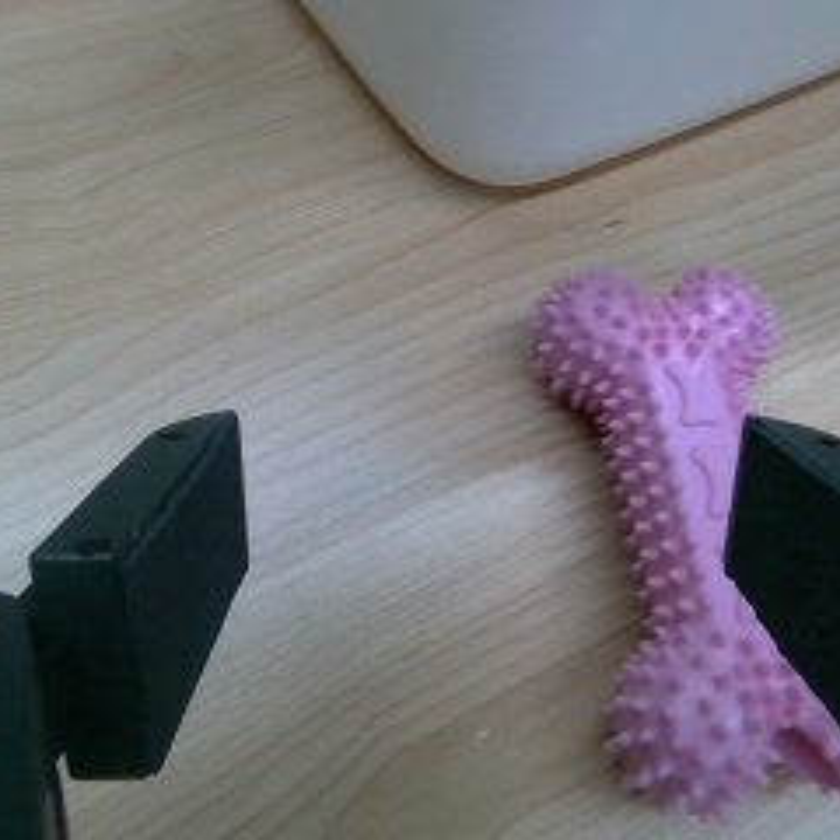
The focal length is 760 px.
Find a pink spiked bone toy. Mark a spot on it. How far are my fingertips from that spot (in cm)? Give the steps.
Where the fingertips would meet: pixel (481, 471), depth: about 11.4 cm
Pink spiked bone toy: pixel (719, 715), depth: about 13.2 cm
Forward = object depth - fingertip depth = 13.2 - 11.4 = 1.8 cm
Right of the fingertips: about 4.3 cm
Down from the fingertips: about 4.4 cm
Total distance = sqrt(forward^2 + right^2 + down^2) = sqrt(1.8^2 + 4.3^2 + 4.4^2) = 6.4 cm
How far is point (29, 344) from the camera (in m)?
0.186
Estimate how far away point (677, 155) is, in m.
0.237
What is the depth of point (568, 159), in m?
0.212
